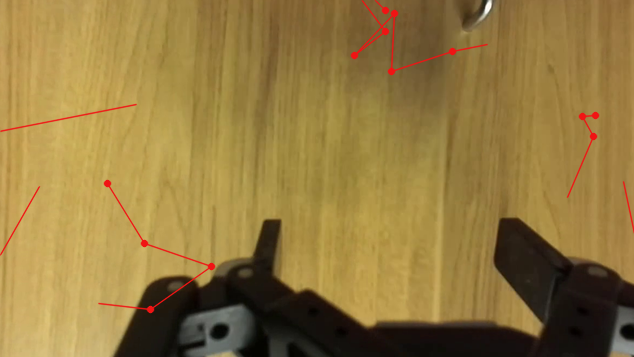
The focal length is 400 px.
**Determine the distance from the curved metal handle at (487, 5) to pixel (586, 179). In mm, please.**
139 mm.

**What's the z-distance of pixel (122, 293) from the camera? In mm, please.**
251 mm.

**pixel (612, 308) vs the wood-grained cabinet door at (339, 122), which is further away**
The wood-grained cabinet door at (339, 122).

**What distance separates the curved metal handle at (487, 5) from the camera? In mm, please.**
265 mm.

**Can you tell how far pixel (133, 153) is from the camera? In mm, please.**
257 mm.

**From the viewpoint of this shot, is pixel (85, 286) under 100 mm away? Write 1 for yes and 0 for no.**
0

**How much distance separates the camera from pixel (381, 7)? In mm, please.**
278 mm.

